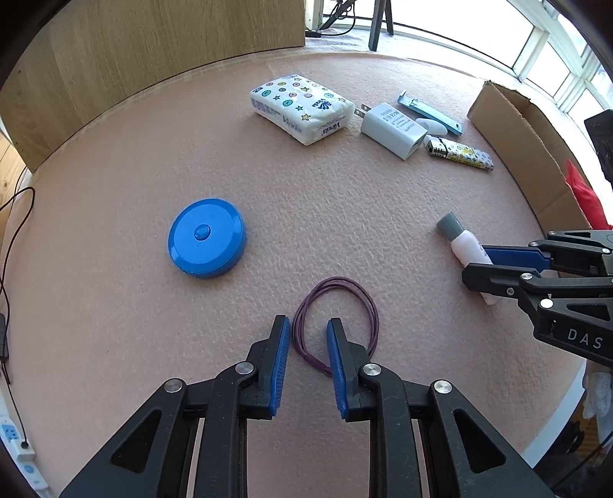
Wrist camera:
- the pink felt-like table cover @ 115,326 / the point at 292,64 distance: 33 centimeters.
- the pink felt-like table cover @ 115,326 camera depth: 12 centimeters.
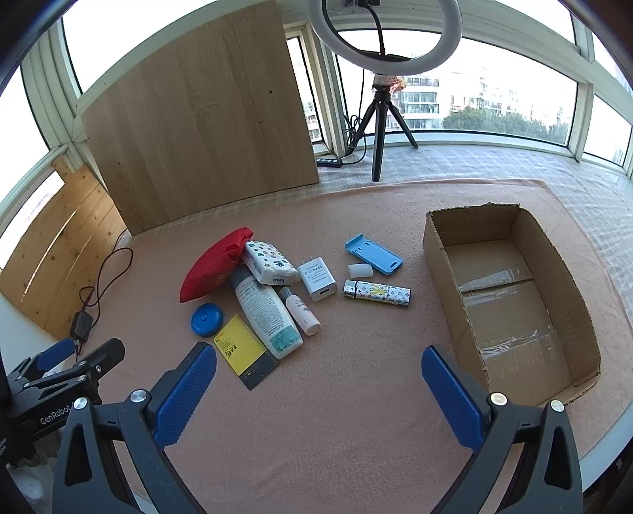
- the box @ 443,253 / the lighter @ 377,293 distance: 9 centimeters.
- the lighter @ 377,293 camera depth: 28 centimeters.
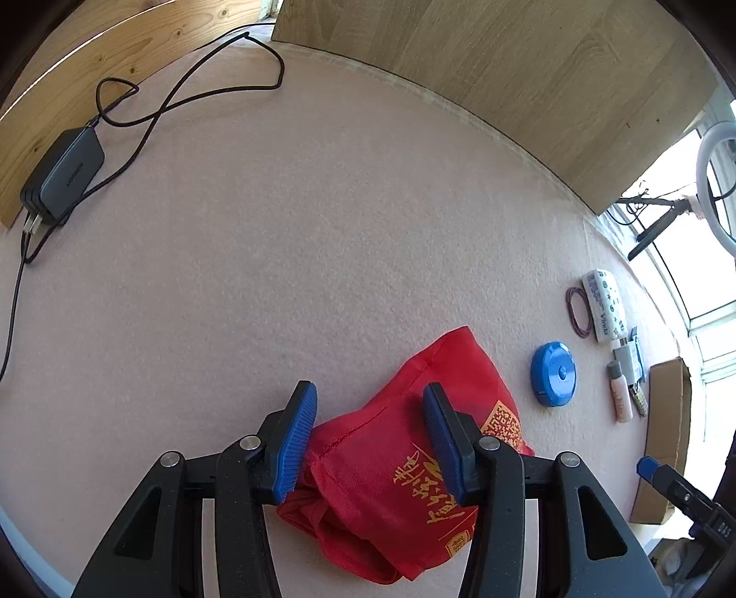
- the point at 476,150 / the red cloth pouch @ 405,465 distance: 29 centimeters.
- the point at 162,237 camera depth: 12 centimeters.
